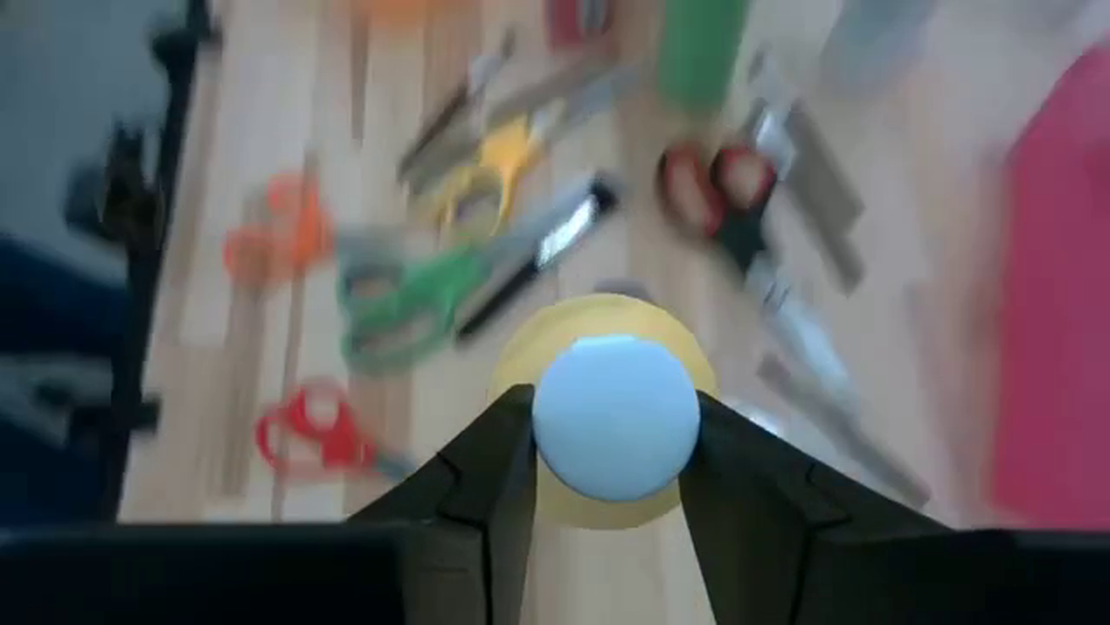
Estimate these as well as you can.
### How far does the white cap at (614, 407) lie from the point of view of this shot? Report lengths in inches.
About 3.6 in.

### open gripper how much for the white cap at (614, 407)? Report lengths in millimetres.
That'd be about 26 mm.

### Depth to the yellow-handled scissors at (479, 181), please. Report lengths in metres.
Its depth is about 0.381 m.

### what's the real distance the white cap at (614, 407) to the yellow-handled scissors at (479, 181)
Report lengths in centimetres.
Looks like 31.5 cm.

